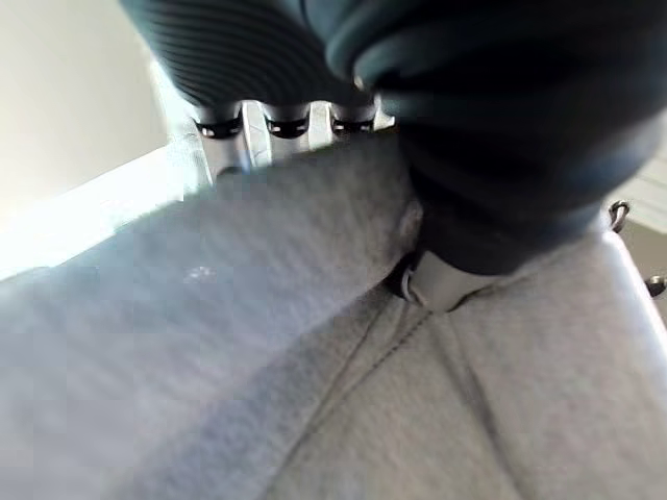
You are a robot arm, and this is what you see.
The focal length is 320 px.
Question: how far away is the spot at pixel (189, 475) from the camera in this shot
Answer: approx. 0.070m

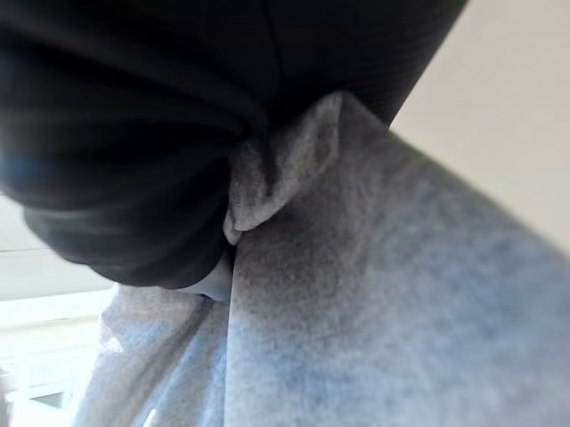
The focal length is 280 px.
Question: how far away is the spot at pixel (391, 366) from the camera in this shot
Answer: approx. 0.067m

